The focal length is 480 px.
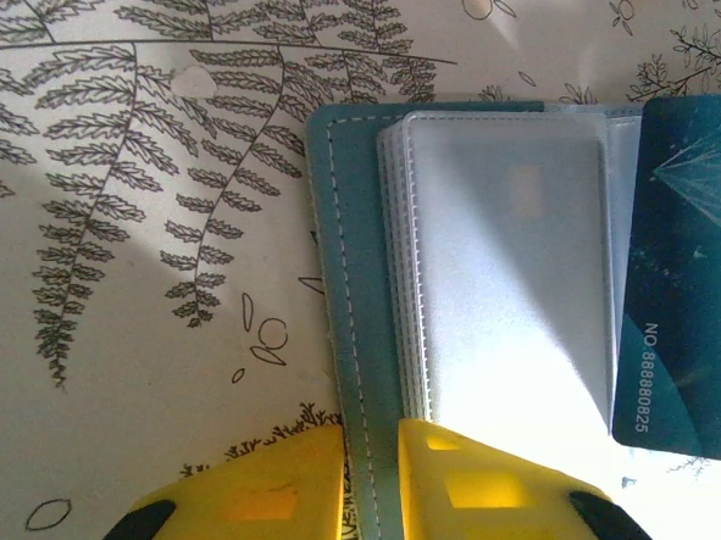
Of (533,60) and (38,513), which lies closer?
(38,513)

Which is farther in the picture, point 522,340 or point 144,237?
point 522,340

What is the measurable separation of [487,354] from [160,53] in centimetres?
8.4

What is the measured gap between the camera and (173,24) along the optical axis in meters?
0.082

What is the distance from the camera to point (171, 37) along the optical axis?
0.082m

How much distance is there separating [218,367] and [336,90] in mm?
58

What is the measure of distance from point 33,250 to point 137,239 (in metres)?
0.015

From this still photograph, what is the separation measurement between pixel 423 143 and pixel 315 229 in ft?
0.086

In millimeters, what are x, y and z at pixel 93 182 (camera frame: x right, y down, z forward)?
(-43, -14, 77)

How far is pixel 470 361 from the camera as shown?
0.097 meters

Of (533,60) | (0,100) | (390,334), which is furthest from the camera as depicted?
(533,60)

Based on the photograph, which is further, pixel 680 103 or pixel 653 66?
pixel 653 66

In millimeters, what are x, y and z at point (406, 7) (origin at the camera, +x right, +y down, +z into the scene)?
(10, -56, 101)

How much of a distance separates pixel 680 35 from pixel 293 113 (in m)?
0.125

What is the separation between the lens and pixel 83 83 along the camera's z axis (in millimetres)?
76

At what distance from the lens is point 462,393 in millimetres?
97

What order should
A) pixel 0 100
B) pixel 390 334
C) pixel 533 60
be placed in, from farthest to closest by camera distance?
pixel 533 60
pixel 390 334
pixel 0 100

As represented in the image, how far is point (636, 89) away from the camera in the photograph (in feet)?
0.433

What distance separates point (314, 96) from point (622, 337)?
0.091 metres

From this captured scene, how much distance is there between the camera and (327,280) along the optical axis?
9.1cm

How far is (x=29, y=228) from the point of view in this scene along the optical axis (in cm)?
7.3

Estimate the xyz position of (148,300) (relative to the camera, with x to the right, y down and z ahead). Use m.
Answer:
(-0.036, 0.005, 0.081)

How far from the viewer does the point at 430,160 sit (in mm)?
88
